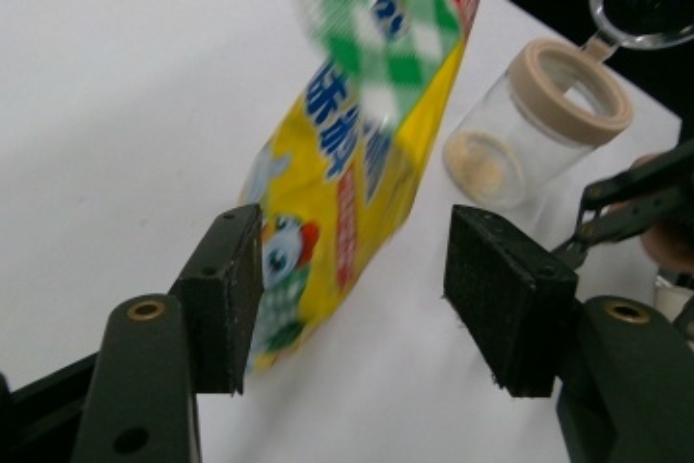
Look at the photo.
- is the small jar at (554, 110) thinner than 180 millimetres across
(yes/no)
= Yes.
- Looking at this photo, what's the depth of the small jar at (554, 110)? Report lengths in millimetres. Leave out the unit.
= 245
